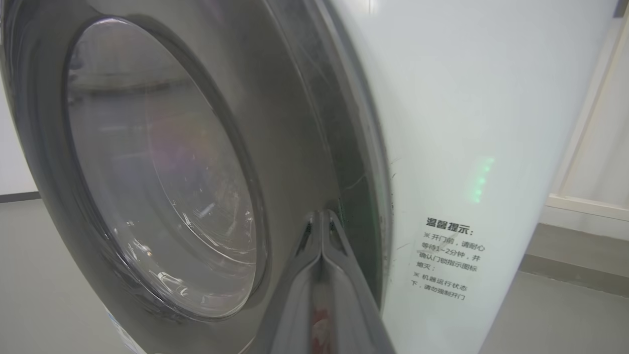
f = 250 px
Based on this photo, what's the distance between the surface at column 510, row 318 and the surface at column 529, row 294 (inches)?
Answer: about 5.0 inches
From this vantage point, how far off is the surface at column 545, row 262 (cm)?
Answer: about 73.9 centimetres
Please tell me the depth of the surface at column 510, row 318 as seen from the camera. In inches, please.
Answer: about 23.3 inches
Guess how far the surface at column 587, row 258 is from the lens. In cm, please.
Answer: about 73.1 centimetres
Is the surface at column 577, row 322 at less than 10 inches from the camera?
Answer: no
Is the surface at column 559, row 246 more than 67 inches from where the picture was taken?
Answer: no
